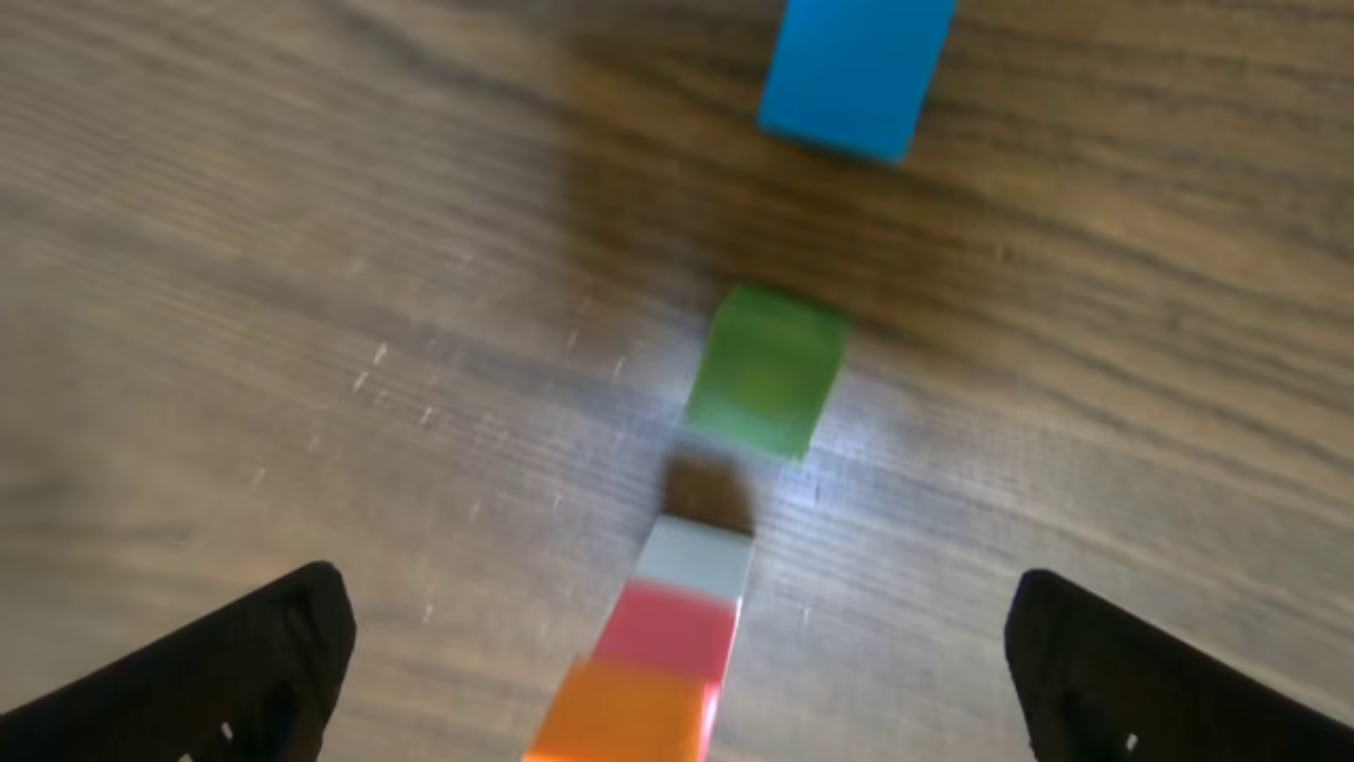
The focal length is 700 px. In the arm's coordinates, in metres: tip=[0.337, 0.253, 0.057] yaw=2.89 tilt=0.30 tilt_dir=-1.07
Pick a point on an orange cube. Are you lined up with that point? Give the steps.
Orange cube: at (631, 718)
Where the gripper would land: (741, 436)
Offset right in the image ≈ -0.009 m
Offset up in the image ≈ -0.031 m
Image right, in the arm's axes = (cos(yaw), sin(yaw)) = (cos(2.89), sin(2.89)) = (-0.969, 0.249)
Image up, in the arm's axes = (-sin(yaw), cos(yaw)) = (-0.249, -0.969)
Move = offset right * image right + offset up * image up = -0.009 * (-0.969, 0.249) + (-0.031) * (-0.249, -0.969) = (0.016, 0.028) m
Goal = tip + move = (0.337, 0.253) + (0.016, 0.028) = (0.353, 0.281) m
Length of the move = sqrt(0.016^2 + 0.028^2) = 0.032 m
Lined up (within 0.02 m)? 0.032 >= 0.02, so no
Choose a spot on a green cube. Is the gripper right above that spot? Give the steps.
Green cube: at (766, 371)
Where the gripper would land: (741, 436)
Offset right in the image ≈ 0.007 m
Offset up in the image ≈ 0.024 m
Image right, in the arm's axes = (cos(yaw), sin(yaw)) = (cos(2.89), sin(2.89)) = (-0.969, 0.249)
Image up, in the arm's axes = (-sin(yaw), cos(yaw)) = (-0.249, -0.969)
Move = offset right * image right + offset up * image up = 0.007 * (-0.969, 0.249) + 0.024 * (-0.249, -0.969) = (-0.013, -0.022) m
Goal = tip + move = (0.337, 0.253) + (-0.013, -0.022) = (0.324, 0.231) m
Length of the move = sqrt((-0.013)^2 + (-0.022)^2) = 0.026 m
Lined up (within 0.02 m)? 0.026 >= 0.02, so no
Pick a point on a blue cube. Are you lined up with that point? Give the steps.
Blue cube: at (860, 77)
Where the gripper would land: (741, 436)
Offset right in the image ≈ 0.021 m
Offset up in the image ≈ 0.076 m
Image right, in the arm's axes = (cos(yaw), sin(yaw)) = (cos(2.89), sin(2.89)) = (-0.969, 0.249)
Image up, in the arm's axes = (-sin(yaw), cos(yaw)) = (-0.249, -0.969)
Move = offset right * image right + offset up * image up = 0.021 * (-0.969, 0.249) + 0.076 * (-0.249, -0.969) = (-0.039, -0.068) m
Goal = tip + move = (0.337, 0.253) + (-0.039, -0.068) = (0.298, 0.185) m
Length of the move = sqrt((-0.039)^2 + (-0.068)^2) = 0.078 m
Lined up (within 0.02 m)? 0.078 >= 0.02, so no
